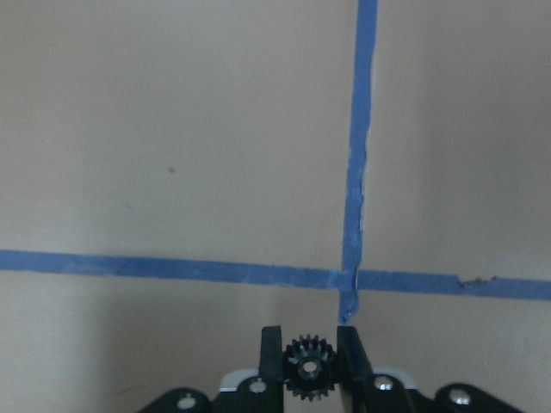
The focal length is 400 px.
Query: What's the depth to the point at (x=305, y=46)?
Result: 200 millimetres.
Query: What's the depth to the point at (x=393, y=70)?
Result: 201 millimetres.
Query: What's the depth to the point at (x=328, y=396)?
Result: 123 millimetres.
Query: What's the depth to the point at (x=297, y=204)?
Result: 201 millimetres.
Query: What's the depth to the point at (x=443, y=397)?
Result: 104 millimetres.
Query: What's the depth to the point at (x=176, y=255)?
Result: 201 millimetres.
